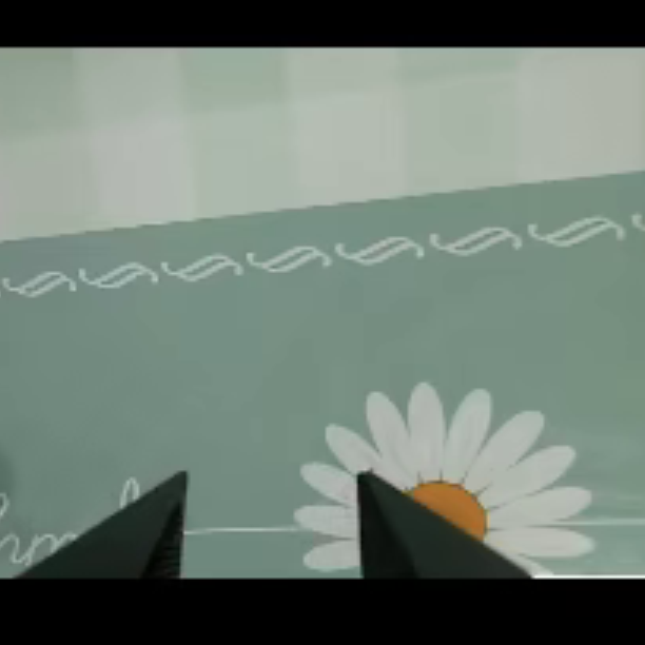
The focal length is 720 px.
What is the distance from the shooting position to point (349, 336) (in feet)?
0.955

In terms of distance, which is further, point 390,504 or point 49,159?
point 49,159

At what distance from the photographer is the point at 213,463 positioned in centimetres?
31.1

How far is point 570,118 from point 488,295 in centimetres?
6.8

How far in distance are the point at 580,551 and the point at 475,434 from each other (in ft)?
0.217

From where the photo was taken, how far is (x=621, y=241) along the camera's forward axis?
275 mm

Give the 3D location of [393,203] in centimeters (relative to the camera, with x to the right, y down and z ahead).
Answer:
(2.7, -4.5, 27.8)

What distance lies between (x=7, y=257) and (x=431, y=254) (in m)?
0.175

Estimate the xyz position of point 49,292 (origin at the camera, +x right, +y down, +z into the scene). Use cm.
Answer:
(-11.6, -1.3, 30.1)

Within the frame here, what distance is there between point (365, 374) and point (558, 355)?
0.074 metres

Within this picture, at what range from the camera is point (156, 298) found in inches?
11.66

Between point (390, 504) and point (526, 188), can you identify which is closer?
point (390, 504)

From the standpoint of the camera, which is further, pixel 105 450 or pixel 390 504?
pixel 105 450

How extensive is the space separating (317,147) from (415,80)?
0.136 feet

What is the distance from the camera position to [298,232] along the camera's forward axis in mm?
284

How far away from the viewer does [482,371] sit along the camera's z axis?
0.948 feet

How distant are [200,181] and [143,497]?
15.0 centimetres

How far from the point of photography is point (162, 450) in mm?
312

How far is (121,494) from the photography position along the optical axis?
0.319 metres

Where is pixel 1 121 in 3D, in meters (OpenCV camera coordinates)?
(-0.128, -0.080, 0.285)

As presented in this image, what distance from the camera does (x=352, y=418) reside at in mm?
299
